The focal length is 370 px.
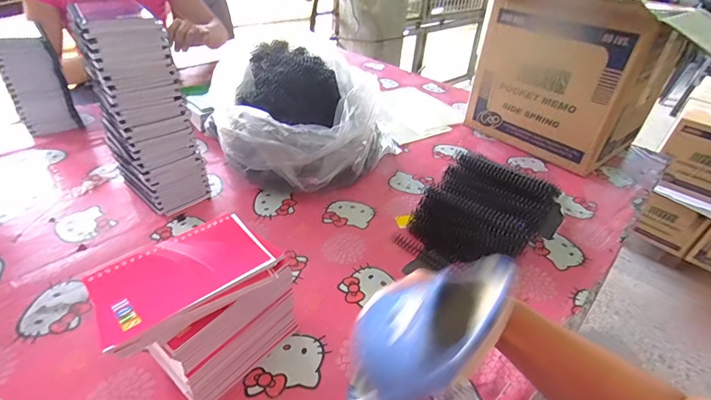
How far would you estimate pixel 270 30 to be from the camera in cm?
215.7

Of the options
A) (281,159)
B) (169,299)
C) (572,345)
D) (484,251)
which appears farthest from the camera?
(281,159)

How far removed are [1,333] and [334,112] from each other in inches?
20.43

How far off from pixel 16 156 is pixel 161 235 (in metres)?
0.416

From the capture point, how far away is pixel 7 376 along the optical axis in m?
0.385

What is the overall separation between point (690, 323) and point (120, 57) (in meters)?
2.072

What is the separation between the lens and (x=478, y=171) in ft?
2.031

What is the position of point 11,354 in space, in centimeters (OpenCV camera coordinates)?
(-37.1, 16.7, 40.5)

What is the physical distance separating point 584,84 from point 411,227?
43.4cm

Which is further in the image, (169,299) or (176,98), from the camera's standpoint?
(176,98)

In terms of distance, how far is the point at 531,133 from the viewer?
813 millimetres

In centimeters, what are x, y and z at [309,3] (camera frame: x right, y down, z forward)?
(-26.4, -112.1, 213.5)

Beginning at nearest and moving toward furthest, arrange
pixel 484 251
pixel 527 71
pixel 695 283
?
pixel 484 251
pixel 527 71
pixel 695 283

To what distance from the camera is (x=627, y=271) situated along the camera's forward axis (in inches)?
69.07

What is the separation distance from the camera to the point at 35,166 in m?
0.699

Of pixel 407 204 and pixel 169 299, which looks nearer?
pixel 169 299

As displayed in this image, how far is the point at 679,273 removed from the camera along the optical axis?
1.759 metres

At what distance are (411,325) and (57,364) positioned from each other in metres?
0.397

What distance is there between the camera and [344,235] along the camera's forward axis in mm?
589

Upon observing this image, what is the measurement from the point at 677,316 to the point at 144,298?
1.985m

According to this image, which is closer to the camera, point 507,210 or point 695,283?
point 507,210

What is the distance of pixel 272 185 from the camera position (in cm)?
66.3

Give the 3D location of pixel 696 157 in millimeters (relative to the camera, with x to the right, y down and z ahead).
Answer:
(1338, -167, 1469)
